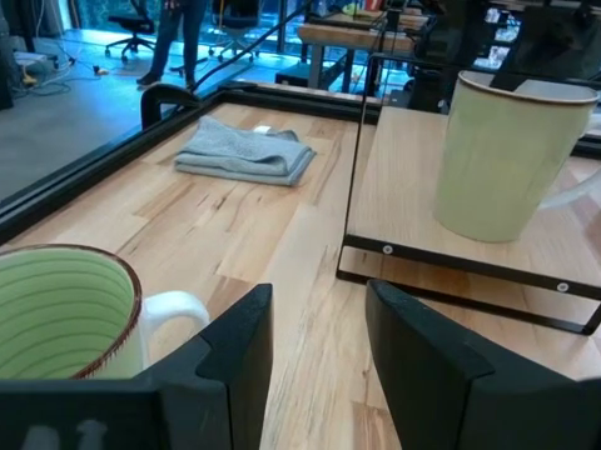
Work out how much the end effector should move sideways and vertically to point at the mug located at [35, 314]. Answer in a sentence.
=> Before approaching the mug located at [35, 314], the arm must first move 12.7 cm to the left and 4.8 cm down.
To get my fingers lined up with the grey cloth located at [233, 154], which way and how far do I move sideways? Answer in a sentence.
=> The lateral move that lines the hand up with the grey cloth located at [233, 154] is 7.2 cm to the left.
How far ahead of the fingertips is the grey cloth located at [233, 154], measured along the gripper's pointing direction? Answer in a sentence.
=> Measured along the approach axis, the fingertips are short of the grey cloth located at [233, 154] by 41.9 cm.
